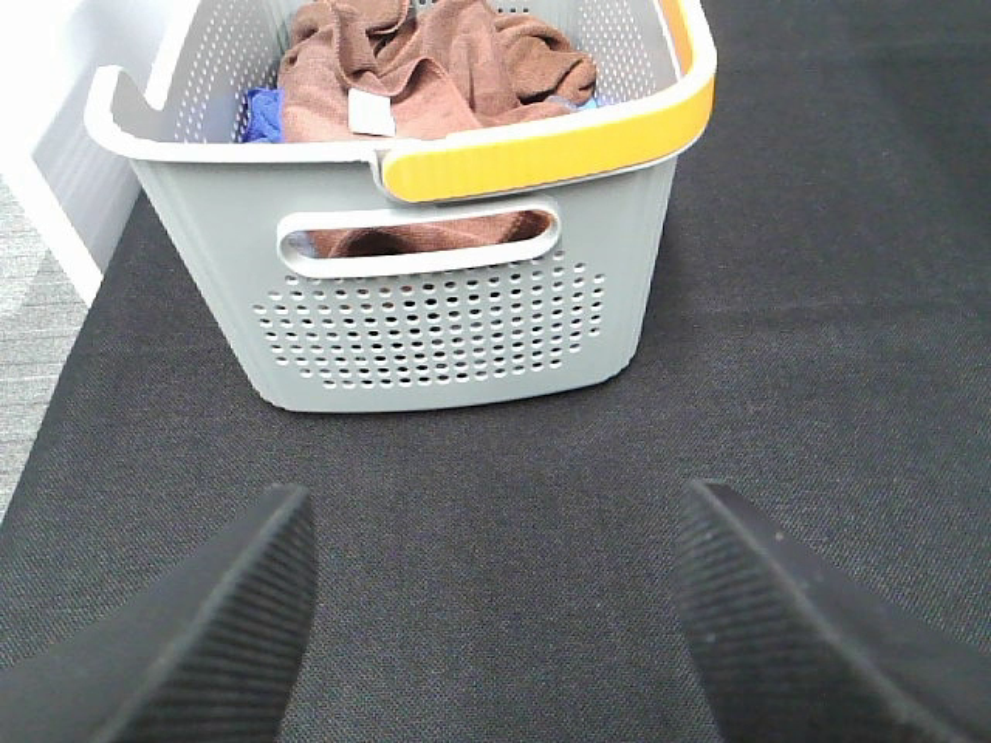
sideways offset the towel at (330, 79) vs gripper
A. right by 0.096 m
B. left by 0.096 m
B

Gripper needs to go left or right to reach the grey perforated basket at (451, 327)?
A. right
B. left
B

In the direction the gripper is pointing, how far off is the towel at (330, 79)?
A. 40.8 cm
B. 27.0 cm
A

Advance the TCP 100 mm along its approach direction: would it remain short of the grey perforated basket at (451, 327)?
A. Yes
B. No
A

